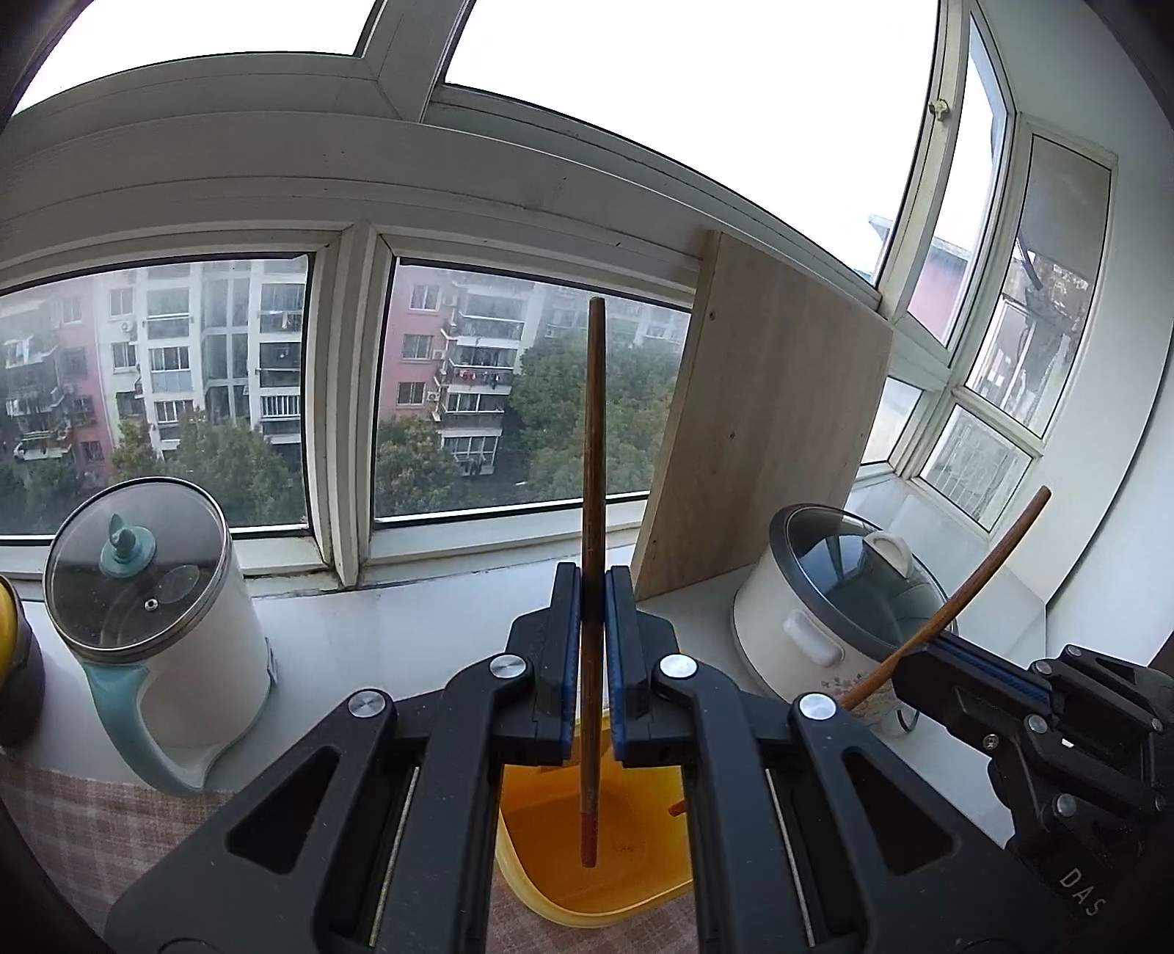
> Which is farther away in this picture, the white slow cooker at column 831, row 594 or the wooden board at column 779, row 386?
wooden board
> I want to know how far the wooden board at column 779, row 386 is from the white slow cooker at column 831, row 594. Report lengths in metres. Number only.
0.256
